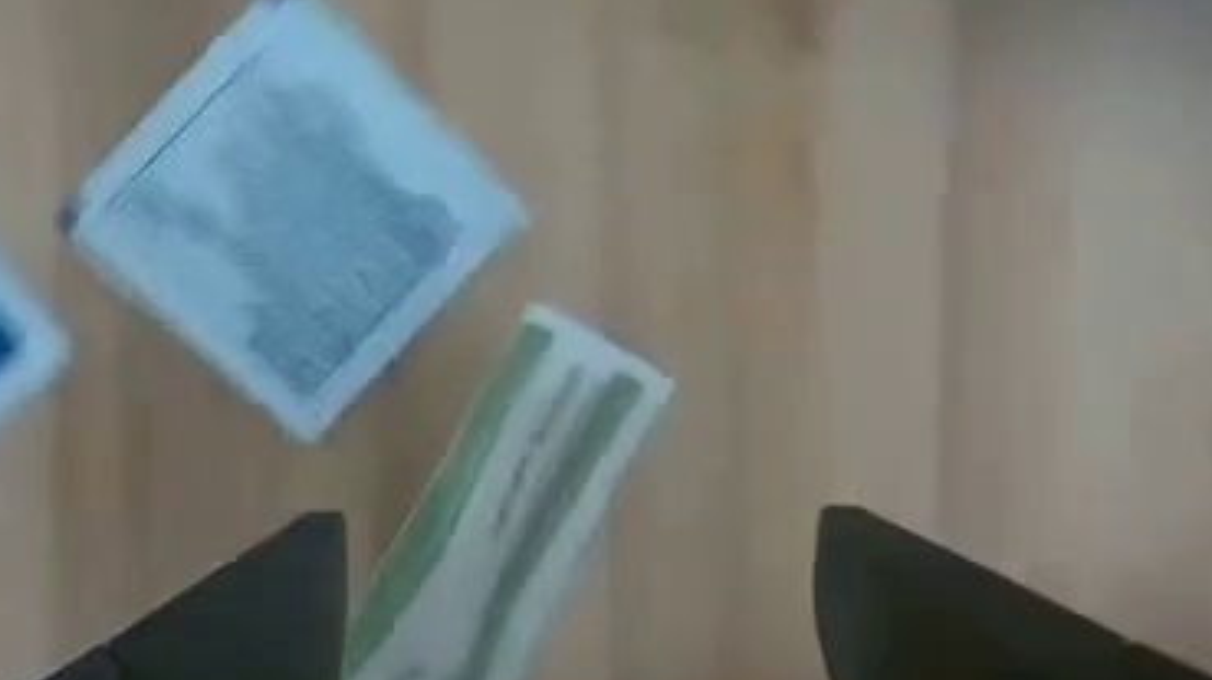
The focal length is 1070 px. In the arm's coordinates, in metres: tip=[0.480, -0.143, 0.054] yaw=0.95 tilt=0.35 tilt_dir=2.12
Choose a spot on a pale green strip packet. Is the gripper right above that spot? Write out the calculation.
Pale green strip packet: pixel (484, 589)
Going straight down, the gripper lands at: (506, 473)
Offset right in the image ≈ -0.004 m
Offset up in the image ≈ -0.019 m
Image right, in the arm's axes = (cos(yaw), sin(yaw)) = (cos(0.95), sin(0.95)) = (0.582, 0.813)
Image up, in the arm's axes = (-sin(yaw), cos(yaw)) = (-0.813, 0.582)
Move = offset right · image right + offset up · image up = -0.004 · (0.582, 0.813) + (-0.019) · (-0.813, 0.582) = (0.013, -0.014) m
Goal = tip + move = (0.480, -0.143) + (0.013, -0.014) = (0.493, -0.157) m
Length of the move = √(0.013² + (-0.014)²) = 0.019 m
Lined up (within 0.02 m)? 0.019 < 0.02, so yes
